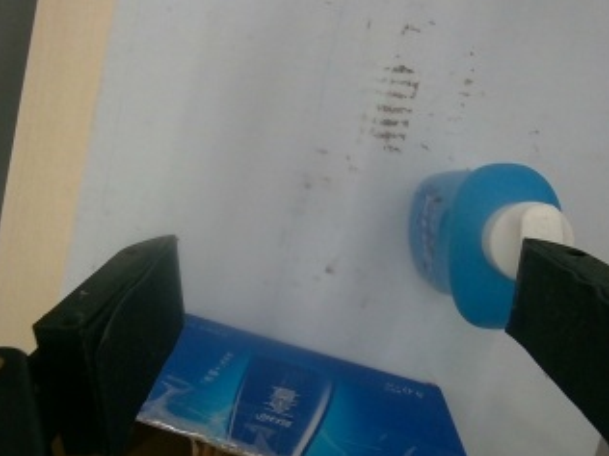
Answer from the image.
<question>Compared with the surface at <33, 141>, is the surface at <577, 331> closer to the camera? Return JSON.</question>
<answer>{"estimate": true}</answer>
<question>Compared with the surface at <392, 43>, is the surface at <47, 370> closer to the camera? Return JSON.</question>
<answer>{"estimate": true}</answer>
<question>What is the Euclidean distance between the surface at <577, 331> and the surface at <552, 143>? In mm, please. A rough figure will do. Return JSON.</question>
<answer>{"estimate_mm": 316}</answer>
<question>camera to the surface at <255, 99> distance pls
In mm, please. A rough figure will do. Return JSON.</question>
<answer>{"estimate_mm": 368}</answer>
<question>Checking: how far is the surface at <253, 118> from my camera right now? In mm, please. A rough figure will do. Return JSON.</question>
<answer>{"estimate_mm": 369}</answer>
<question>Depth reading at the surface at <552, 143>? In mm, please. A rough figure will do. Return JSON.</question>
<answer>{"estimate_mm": 341}</answer>
